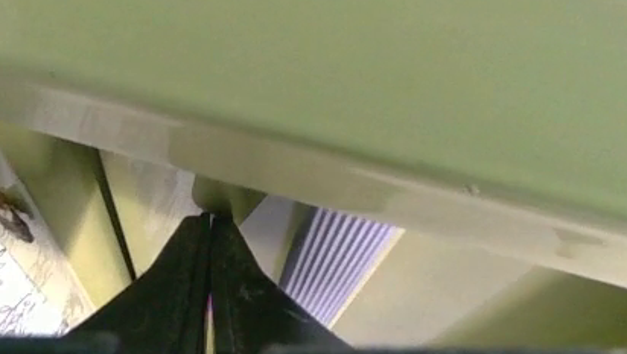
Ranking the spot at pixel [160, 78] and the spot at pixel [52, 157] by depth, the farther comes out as the spot at pixel [52, 157].
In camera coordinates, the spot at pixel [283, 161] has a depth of eight centimetres.
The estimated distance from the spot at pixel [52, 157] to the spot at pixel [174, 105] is five centimetres.
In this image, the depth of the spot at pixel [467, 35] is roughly eight centimetres.
